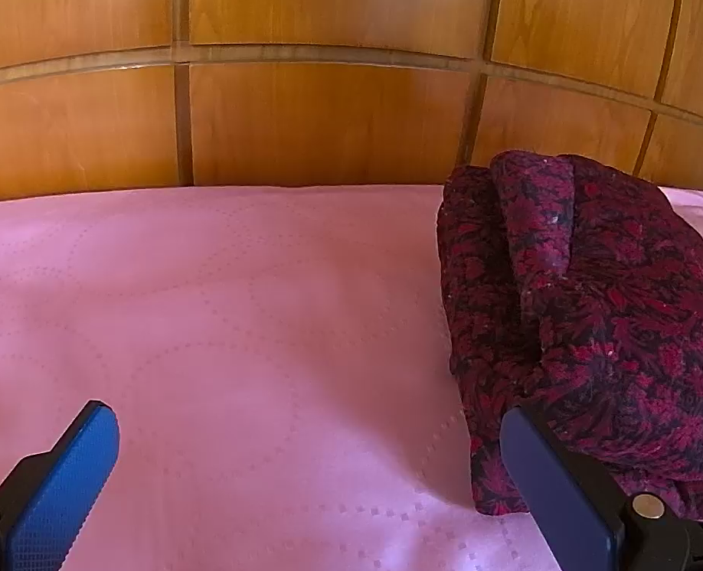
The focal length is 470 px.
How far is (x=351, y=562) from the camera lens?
7.90 inches

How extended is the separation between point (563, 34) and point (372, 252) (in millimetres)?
508

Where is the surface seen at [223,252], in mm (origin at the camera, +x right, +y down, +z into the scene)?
(-111, -29, 398)

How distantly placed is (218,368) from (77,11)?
1.538 ft

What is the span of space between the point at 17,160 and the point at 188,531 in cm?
55.5

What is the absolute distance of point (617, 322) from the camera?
189mm

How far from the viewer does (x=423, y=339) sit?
33.3 centimetres

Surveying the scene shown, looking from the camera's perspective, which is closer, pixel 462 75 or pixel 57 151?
pixel 57 151

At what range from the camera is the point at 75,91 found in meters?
0.478

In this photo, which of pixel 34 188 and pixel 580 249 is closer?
pixel 580 249

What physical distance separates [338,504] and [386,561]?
4.0 centimetres

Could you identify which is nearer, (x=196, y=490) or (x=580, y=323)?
(x=580, y=323)

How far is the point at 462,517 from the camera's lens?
0.225 metres

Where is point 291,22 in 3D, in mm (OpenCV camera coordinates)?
(-68, -322, 510)

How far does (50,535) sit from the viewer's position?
0.067m

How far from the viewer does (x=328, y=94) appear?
1.898 ft

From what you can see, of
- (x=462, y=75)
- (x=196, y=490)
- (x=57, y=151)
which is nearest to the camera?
(x=196, y=490)

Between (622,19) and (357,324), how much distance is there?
70.7 cm

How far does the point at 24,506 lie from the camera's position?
0.062m

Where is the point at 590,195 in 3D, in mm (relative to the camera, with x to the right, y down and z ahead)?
(158, -58, 278)

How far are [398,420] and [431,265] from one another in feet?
0.584

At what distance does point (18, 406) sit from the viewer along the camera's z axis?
237 mm

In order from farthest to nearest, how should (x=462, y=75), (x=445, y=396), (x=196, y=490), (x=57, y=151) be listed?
(x=462, y=75) → (x=57, y=151) → (x=445, y=396) → (x=196, y=490)
